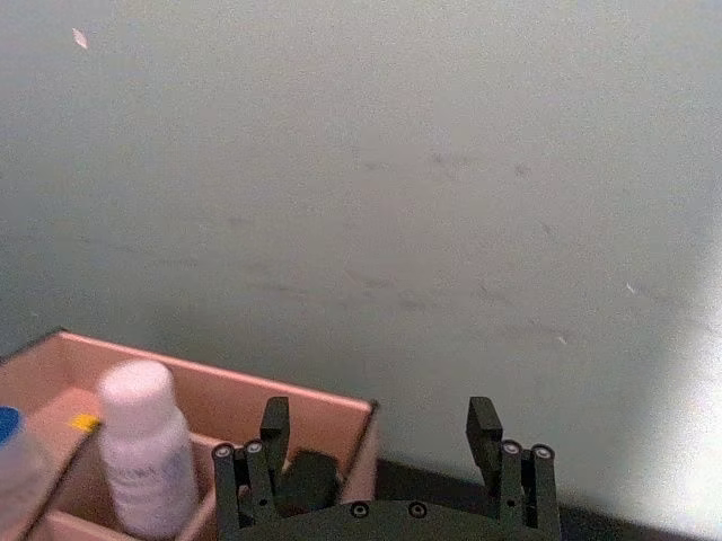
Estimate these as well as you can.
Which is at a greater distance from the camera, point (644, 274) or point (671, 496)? Point (671, 496)
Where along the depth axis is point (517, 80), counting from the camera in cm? 28.7cm
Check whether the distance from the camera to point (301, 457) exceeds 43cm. No
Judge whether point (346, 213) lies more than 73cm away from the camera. No
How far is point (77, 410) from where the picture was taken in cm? 35.8cm
